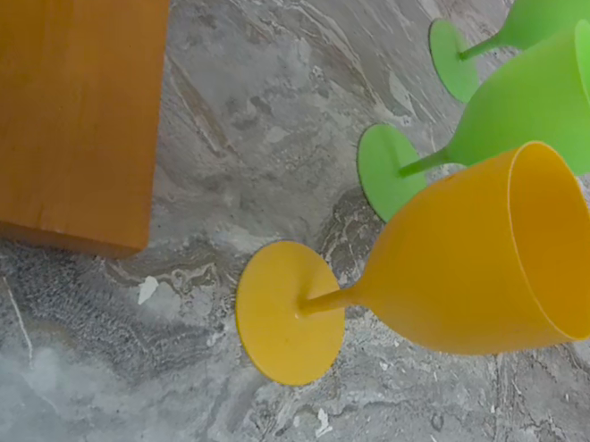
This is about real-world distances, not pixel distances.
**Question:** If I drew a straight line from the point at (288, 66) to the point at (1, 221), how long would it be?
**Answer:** 7.3 in.

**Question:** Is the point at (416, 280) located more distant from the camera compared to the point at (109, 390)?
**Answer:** No.

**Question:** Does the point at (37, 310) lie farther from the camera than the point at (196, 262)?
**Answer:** No.

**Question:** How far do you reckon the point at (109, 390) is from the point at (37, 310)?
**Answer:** 1.6 in.

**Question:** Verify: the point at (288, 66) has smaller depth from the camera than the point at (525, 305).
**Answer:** No.

